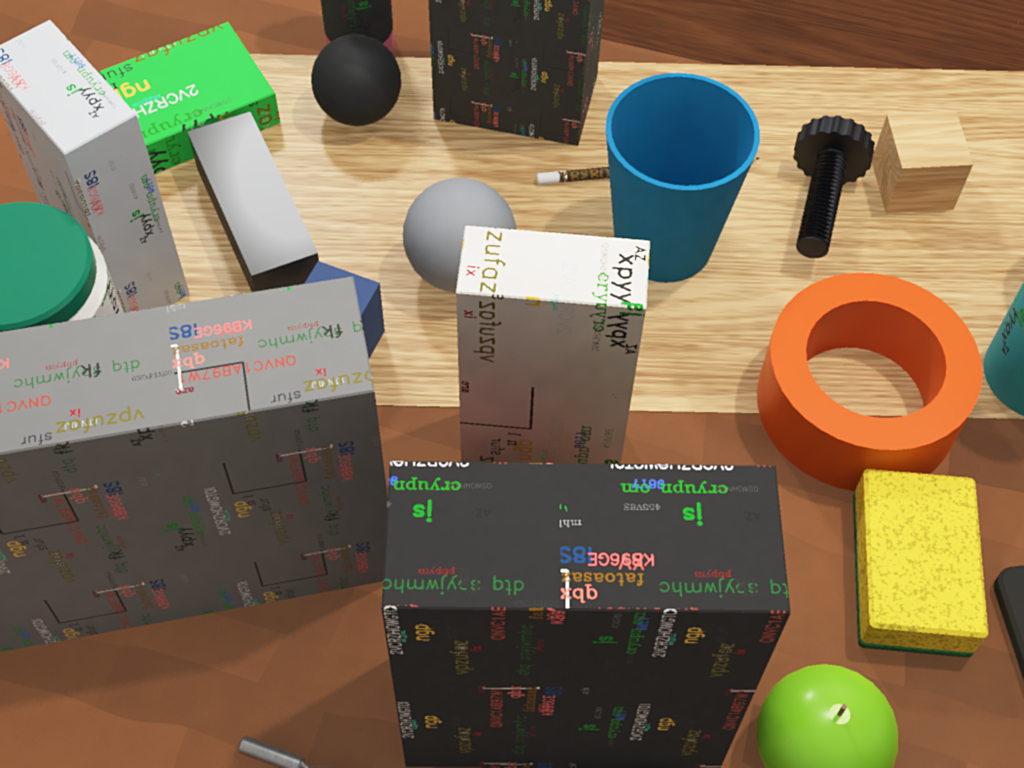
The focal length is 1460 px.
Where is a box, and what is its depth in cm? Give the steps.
Location: (579, 610)
Edge pixels: (382, 613), (787, 618)
Apparent size = sqrt((787 - 382)^2 + (618 - 613)^2) = 405 px
Physical size ≈ 15.5 cm
Depth = focal length * physical size / apparent size = 1460 * 15.5 / 405 = 55.9 cm
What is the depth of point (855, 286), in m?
0.818
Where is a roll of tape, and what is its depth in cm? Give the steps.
Location: (887, 332)
Edge pixels: (817, 479), (914, 284)
Apparent size = sqrt((914 - 817)^2 + (479 - 284)^2) = 218 px
Physical size ≈ 12.4 cm
Depth = focal length * physical size / apparent size = 1460 * 12.4 / 218 = 83.0 cm
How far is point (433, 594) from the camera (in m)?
0.555
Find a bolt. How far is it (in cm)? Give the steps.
Location: (828, 169)
Edge pixels: (807, 257), (842, 117)
Apparent size = sqrt((842 - 807)^2 + (257 - 117)^2) = 144 px
Physical size ≈ 9.1 cm
Depth = focal length * physical size / apparent size = 1460 * 9.1 / 144 = 92.3 cm
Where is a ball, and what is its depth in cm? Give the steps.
Location: (356, 80)
Edge pixels: (356, 34), (356, 125)
Apparent size = 125 - 34 = 91 px
Physical size ≈ 5.5 cm
Depth = focal length * physical size / apparent size = 1460 * 5.5 / 91 = 88.2 cm
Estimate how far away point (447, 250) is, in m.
0.821
